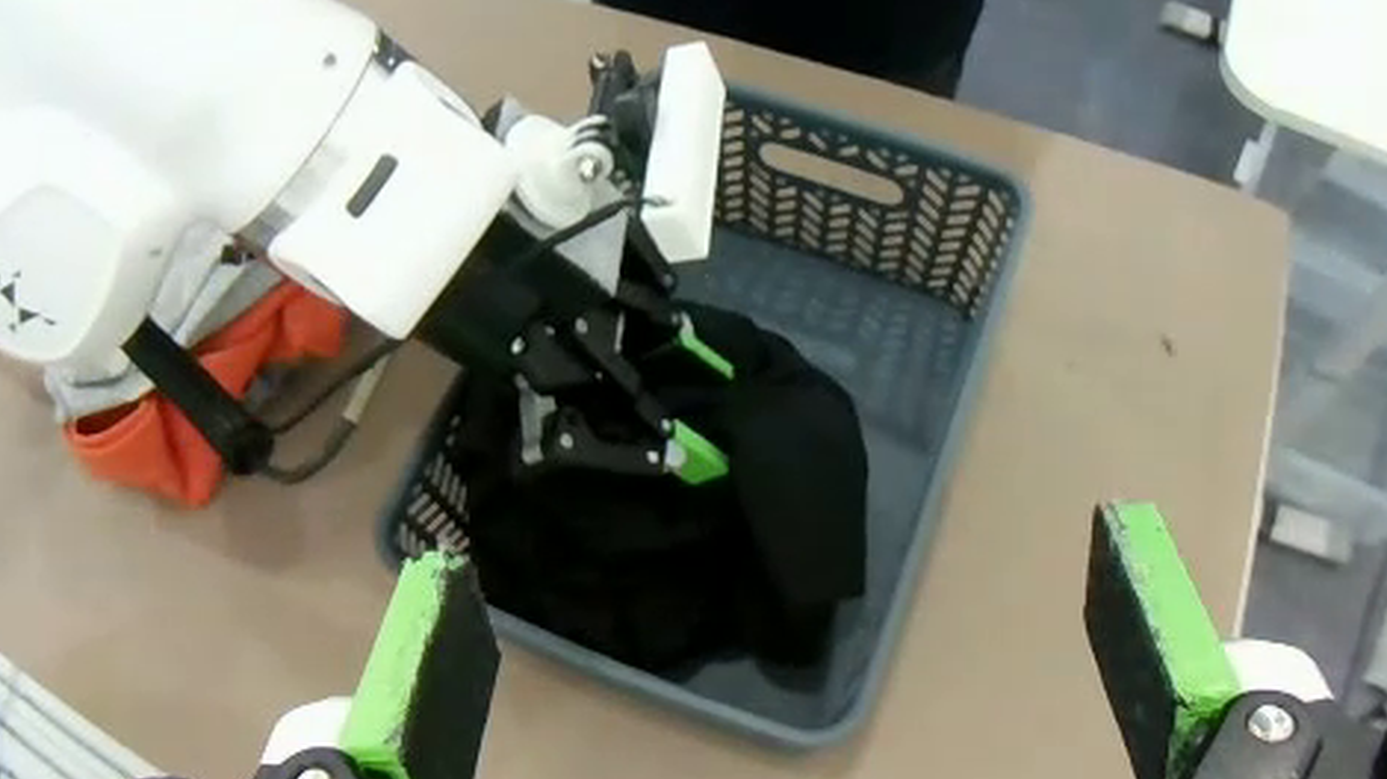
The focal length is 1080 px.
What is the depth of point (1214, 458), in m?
0.600
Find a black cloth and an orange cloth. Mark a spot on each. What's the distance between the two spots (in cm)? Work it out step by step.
Black cloth: at (659, 570), depth ≈ 46.5 cm
Orange cloth: at (143, 444), depth ≈ 49.2 cm
Difference in the image plane ≈ 30.0 cm
Depth difference = 49.2 - 46.5 = 2.7 cm
Total distance = √(difference in the image plane² + depth difference²) = √(30.0² + 2.7²) = 30.1 cm
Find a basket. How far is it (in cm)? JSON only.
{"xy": [863, 243], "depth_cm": 62.6}
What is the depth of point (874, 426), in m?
0.596
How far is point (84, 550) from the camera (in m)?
0.520
